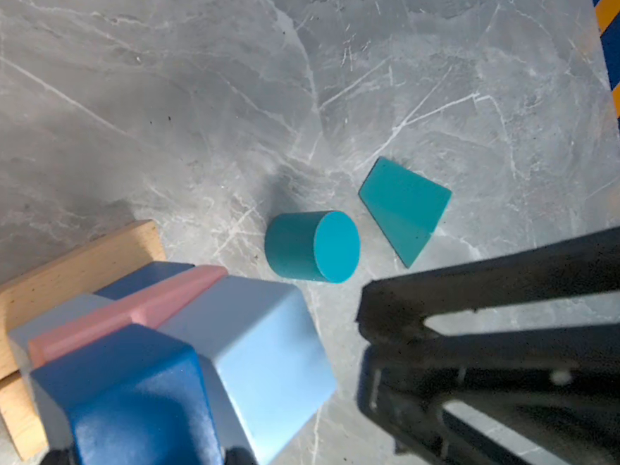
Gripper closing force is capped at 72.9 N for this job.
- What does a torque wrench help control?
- It helps control how tightly a bolt or nut is turned.
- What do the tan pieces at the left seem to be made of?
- They seem to be made of wood.
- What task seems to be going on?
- The gripper seems to be picking up or stacking toy blocks.
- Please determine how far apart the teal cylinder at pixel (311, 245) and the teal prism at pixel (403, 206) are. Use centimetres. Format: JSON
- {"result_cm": 8.5}
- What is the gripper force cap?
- The gripper force is capped at 72.9 N.
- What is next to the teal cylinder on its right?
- A flat-topped, four-sided teal piece is next to it.
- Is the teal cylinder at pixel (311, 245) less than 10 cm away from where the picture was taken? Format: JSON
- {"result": false}
